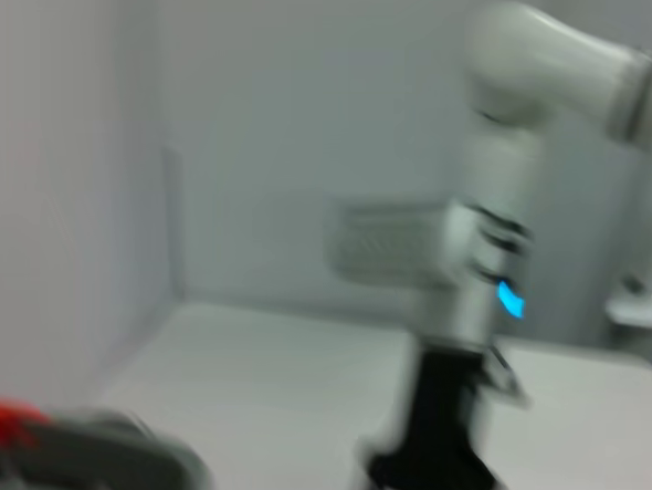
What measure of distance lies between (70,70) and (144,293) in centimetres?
26.9

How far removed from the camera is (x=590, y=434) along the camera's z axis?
672mm

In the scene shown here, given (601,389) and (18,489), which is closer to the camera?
(18,489)

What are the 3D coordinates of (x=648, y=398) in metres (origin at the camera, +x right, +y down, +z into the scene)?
(0.343, 0.164, 0.729)

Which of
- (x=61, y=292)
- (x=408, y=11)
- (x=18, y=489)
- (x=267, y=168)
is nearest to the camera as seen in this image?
(x=18, y=489)

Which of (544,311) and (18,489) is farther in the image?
(544,311)

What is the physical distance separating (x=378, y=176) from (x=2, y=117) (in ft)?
1.316

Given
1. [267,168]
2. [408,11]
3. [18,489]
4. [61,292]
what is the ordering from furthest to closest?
[267,168], [408,11], [61,292], [18,489]

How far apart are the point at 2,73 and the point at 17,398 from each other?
25.8 centimetres

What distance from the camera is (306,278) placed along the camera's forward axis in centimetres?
83.7

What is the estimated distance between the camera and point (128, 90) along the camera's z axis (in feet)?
2.122

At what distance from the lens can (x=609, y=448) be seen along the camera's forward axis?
0.654 m

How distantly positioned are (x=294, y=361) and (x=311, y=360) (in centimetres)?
1.9

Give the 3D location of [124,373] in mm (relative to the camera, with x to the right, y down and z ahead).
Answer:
(-217, 138, 723)

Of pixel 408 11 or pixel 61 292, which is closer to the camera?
pixel 61 292

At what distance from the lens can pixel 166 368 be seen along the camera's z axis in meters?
0.752

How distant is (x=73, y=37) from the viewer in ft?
1.815

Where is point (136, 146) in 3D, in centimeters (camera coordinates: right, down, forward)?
(-19.0, -9.9, 67.5)

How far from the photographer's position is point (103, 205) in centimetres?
63.5

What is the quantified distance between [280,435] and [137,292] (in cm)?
21.8

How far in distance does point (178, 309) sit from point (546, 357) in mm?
454

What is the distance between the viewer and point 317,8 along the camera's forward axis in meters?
0.696

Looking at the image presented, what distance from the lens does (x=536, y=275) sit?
2.678 feet
